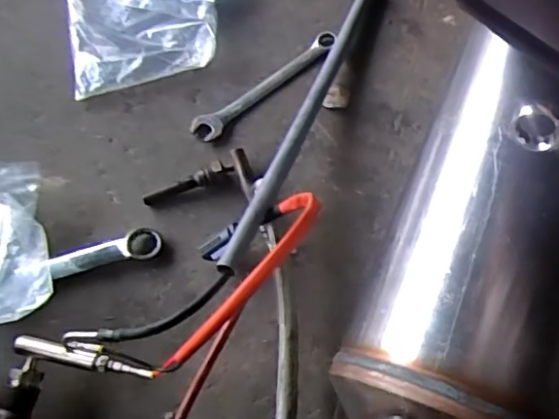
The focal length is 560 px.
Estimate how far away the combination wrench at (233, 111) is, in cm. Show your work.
Edges: (192, 134), (335, 37)
Actual span across the line of sight ~ 18.8 cm
Apparent span = sqrt((335 - 192)**2 + (134 - 37)**2) = 173 px
Depth = focal length * actual span / apparent span = 560 * 18.8 / 173 = 60.9 cm
